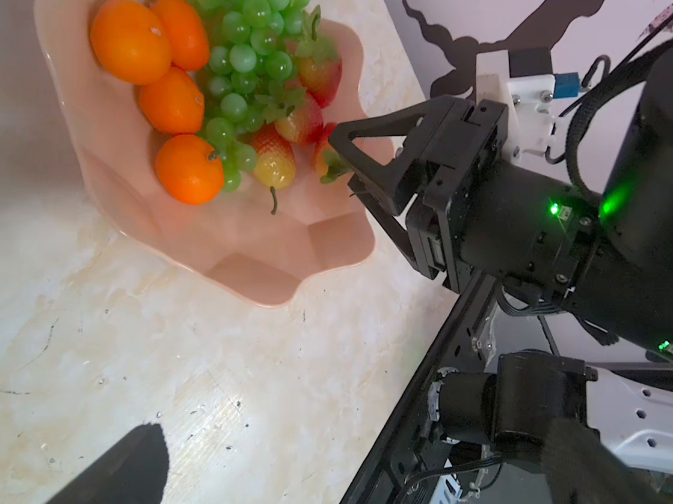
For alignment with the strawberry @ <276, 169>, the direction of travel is left.
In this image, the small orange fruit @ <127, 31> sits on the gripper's left.
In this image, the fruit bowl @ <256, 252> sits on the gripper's left.
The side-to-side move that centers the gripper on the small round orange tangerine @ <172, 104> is 11.1 centimeters to the left.
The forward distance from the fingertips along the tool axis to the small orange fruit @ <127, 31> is 17.4 centimeters.
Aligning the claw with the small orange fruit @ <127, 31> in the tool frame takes 11.9 centimeters to the left and 7.5 centimeters up.
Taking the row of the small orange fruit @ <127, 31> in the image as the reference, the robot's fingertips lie below it.
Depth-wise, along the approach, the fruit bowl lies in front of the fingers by 18.2 centimeters.
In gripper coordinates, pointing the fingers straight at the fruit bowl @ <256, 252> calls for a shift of 6.5 centimeters to the left and 5.8 centimeters down.
